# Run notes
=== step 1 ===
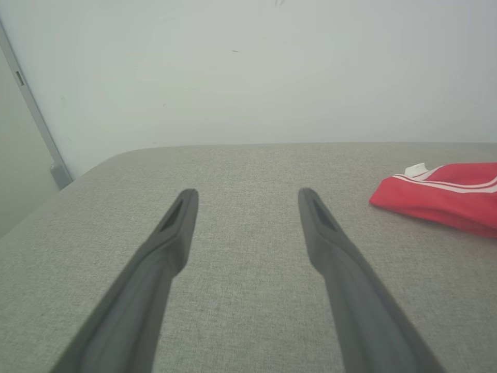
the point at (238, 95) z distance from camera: 0.652m
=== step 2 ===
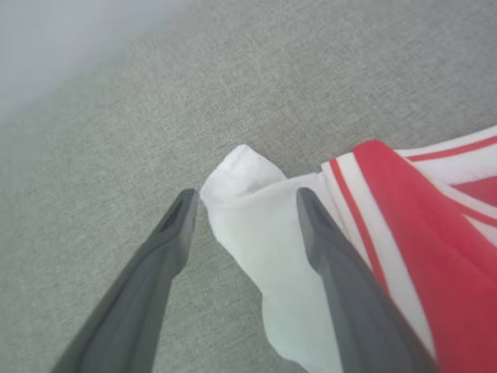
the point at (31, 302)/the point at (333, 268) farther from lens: the point at (31, 302)
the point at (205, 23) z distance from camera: 0.189m
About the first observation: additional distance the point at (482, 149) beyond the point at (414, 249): 0.164m
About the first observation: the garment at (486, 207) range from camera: 0.223m
